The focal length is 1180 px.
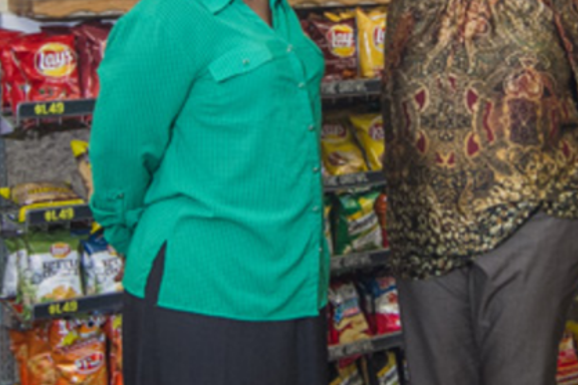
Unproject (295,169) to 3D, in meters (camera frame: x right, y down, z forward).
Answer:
(0.01, -0.05, 2.41)

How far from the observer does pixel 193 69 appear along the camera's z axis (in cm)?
230

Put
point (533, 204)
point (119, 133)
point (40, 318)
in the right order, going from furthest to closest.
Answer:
point (40, 318) → point (533, 204) → point (119, 133)

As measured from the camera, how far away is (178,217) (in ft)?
7.73

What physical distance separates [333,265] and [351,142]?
19.0 inches

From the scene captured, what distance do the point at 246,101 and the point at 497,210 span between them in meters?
0.87

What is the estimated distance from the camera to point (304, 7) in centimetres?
426

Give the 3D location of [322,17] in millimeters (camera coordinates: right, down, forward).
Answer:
(118, -626, 4183)

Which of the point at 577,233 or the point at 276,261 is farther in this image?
the point at 577,233

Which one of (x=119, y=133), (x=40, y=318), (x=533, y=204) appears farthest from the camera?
(x=40, y=318)

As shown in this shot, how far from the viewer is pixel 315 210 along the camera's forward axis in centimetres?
249

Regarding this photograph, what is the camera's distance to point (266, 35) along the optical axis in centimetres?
238

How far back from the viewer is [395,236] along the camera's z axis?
10.4 ft

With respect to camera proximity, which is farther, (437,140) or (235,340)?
(437,140)

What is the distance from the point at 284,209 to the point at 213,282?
207 mm

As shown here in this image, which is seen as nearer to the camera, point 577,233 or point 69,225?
point 577,233

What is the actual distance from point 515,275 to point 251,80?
38.6 inches

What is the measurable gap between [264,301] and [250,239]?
0.42 feet

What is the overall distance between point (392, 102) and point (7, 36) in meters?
1.30

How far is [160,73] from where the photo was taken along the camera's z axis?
229 cm

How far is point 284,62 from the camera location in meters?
2.38

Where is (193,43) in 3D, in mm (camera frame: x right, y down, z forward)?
(-185, -291, 2297)

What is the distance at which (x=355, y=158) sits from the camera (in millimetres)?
4255
